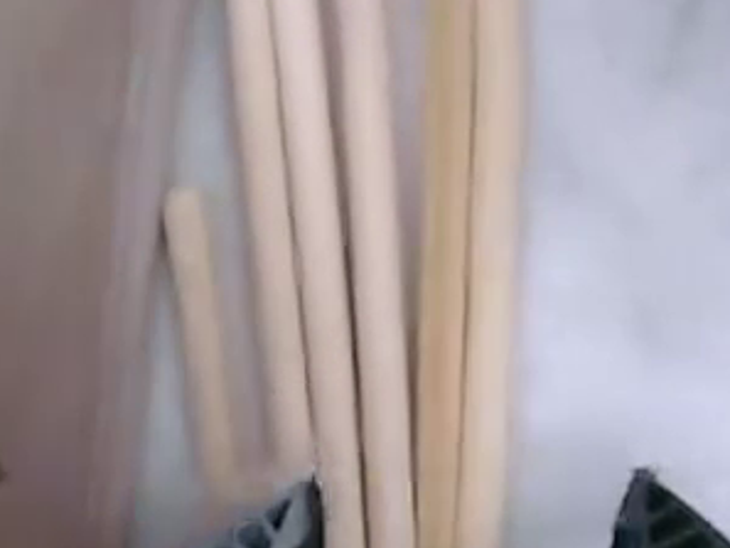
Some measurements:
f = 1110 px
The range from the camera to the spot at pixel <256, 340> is 149 millimeters.
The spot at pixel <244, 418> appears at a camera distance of 150 millimeters.
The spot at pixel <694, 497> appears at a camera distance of 140 millimeters.
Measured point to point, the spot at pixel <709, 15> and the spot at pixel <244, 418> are 78 millimeters apart.
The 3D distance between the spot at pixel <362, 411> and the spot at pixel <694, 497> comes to 44 millimeters.
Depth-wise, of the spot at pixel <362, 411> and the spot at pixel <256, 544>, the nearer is the spot at pixel <256, 544>.
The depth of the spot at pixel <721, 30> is 131 millimeters.
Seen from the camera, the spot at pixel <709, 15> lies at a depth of 131 millimeters.
